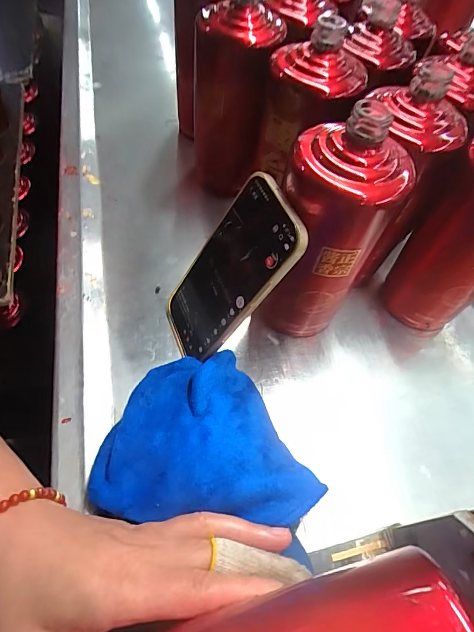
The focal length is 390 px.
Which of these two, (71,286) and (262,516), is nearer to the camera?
(262,516)

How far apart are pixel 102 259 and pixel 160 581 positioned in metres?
0.30

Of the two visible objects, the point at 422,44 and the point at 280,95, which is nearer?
the point at 280,95

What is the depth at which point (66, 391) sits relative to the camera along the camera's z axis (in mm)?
318

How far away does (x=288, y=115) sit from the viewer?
1.098 feet

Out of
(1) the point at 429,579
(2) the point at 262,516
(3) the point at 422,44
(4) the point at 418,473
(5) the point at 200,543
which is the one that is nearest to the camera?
(1) the point at 429,579

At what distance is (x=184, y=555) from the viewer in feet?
0.71

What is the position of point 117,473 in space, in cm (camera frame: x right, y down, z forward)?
(-8.2, 10.8, 26.9)

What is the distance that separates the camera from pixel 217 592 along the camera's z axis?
0.20m

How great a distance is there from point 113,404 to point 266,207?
200mm

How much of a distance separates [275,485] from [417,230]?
245 millimetres

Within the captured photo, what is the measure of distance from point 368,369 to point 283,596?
0.22 metres

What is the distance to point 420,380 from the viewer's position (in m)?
0.36

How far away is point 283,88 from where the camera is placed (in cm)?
32.3

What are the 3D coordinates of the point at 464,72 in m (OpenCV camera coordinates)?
(0.188, -0.200, 0.321)

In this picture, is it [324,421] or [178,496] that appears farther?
[324,421]

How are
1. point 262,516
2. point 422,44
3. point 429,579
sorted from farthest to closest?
point 422,44 > point 262,516 > point 429,579

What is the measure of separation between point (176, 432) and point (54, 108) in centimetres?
82.5

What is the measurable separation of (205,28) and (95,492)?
0.42 meters

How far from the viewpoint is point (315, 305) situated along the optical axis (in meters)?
0.33

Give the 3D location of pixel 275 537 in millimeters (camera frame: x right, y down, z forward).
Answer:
(23, 134, 236)

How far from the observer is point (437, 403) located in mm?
352

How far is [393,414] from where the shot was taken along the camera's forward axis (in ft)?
1.13
